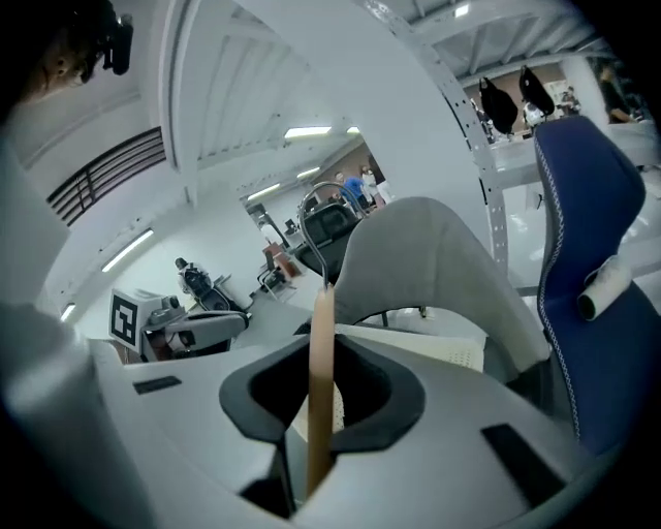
sensor-to-pixel x=443, y=189 distance (centimetres) = 29
measured depth of pixel x=373, y=251 (centimetres) = 38
pixel x=379, y=299 observed depth (centimetres) = 41
pixel x=366, y=258 distance from lens (centimetres) = 39
depth excess of pixel x=390, y=306 over pixel x=426, y=157 (centimetres) = 13
depth to pixel x=400, y=314 (centimetres) = 125
line length pixel x=443, y=189 to pixel x=373, y=251 (centimetres) = 23
